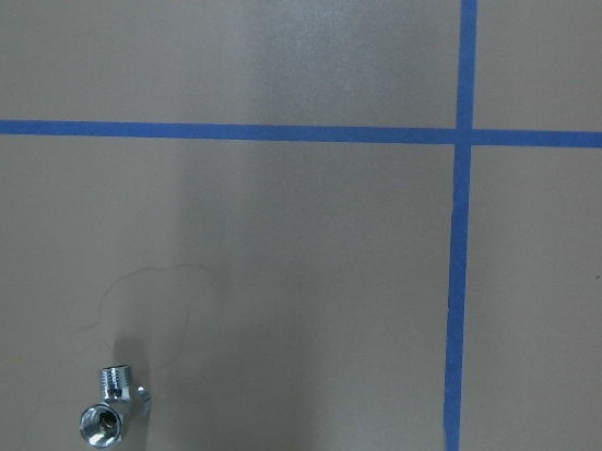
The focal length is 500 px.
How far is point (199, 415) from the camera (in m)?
0.330
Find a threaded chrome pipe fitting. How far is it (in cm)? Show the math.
Pixel: (125, 403)
Edges: (81, 435), (132, 384)
Apparent span = √((132 - 81)² + (435 - 384)²) = 72 px
Physical span ≈ 4.1 cm
Depth = focal length · physical span / apparent span = 500 · 4.1 / 72 = 28.5 cm
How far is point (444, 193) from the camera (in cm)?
32.0
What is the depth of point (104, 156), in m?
0.345
